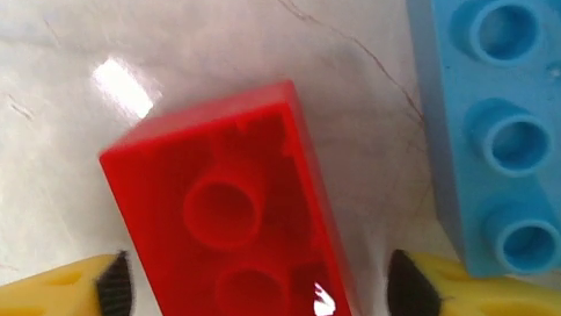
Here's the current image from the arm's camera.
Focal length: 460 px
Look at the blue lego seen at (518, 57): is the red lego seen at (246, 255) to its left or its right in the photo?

left

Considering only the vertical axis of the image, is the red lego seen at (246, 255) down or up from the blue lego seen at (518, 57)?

down

